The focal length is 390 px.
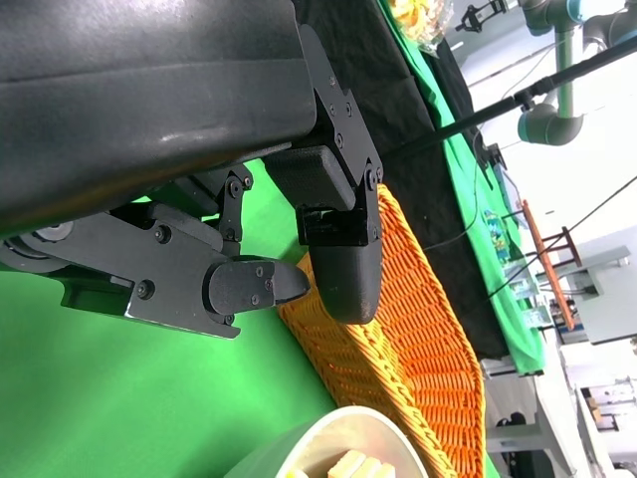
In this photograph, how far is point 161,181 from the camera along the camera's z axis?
0.06 meters

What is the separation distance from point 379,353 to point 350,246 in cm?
17.4

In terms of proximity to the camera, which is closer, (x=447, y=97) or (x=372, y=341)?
(x=372, y=341)

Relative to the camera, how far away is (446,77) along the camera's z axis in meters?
0.97

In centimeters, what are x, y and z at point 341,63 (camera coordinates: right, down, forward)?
(3.1, -33.9, 74.2)

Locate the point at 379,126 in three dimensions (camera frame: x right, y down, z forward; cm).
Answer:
(10.9, -22.8, 78.4)

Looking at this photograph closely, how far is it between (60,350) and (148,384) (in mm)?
53

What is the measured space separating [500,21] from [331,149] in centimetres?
136.5

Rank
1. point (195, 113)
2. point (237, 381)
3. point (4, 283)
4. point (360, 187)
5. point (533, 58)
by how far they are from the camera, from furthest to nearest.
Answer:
point (533, 58)
point (237, 381)
point (4, 283)
point (360, 187)
point (195, 113)

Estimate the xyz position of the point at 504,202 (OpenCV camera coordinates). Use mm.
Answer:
(598, -125, 1295)

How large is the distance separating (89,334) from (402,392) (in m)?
0.22

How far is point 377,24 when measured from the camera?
0.69m

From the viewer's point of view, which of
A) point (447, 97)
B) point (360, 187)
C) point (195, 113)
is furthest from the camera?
point (447, 97)

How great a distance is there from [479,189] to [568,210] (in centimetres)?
98.6

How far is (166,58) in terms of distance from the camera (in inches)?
2.23

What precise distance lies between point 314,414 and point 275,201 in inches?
7.91

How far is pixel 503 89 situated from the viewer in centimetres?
147.9

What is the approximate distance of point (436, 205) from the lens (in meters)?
0.83

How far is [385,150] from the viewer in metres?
0.81

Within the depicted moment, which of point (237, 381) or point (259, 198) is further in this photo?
point (259, 198)

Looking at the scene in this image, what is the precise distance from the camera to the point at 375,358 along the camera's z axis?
0.922 feet

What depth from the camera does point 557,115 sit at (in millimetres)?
1160

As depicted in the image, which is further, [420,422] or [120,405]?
[420,422]
